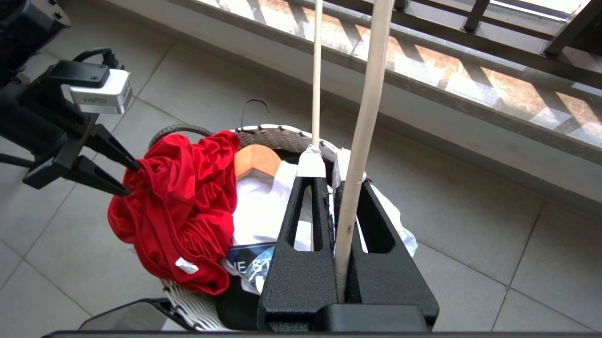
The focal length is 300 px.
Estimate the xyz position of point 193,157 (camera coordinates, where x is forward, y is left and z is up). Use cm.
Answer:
(45.0, 16.1, 1.5)

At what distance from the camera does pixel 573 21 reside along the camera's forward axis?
42.4 centimetres

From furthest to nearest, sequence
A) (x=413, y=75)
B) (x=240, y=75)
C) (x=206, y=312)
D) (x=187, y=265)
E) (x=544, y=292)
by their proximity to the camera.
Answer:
(x=240, y=75) → (x=544, y=292) → (x=413, y=75) → (x=206, y=312) → (x=187, y=265)

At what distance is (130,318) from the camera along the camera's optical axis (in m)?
0.547

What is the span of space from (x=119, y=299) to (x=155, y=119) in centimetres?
52.9

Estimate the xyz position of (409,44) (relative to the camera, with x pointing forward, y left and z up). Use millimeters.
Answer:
(573, -200, 231)

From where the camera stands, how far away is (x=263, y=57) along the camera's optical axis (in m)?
0.807

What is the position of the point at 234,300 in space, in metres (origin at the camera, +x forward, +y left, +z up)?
(0.466, 0.104, -0.202)

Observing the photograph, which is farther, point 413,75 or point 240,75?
point 240,75

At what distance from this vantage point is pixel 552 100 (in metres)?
0.499

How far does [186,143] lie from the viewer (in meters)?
0.448

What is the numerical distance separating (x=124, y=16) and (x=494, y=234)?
52.70 inches

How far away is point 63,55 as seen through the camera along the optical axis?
1111 mm

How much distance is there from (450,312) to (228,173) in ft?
1.902

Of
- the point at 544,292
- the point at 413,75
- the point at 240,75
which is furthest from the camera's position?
the point at 240,75

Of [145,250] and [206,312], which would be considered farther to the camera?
[206,312]

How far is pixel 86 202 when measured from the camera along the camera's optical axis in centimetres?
91.8

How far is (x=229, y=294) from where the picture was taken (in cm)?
46.9

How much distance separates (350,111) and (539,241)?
53.6 cm

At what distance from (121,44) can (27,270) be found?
77.4 centimetres

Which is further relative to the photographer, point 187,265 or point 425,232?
point 425,232

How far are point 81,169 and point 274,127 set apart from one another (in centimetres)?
27.8

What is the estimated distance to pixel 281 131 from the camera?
512 mm
